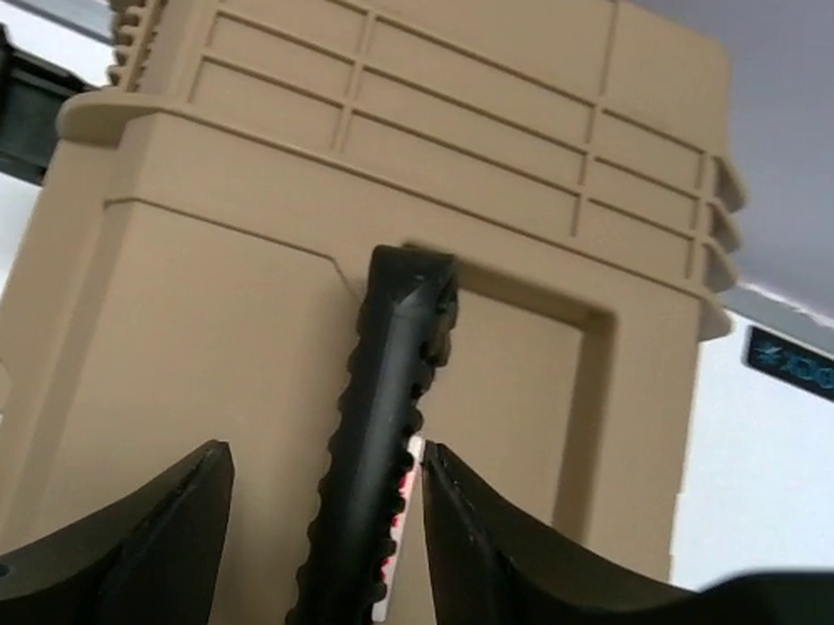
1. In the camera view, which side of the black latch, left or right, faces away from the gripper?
Left.
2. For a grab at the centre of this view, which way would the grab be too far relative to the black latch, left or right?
Right.
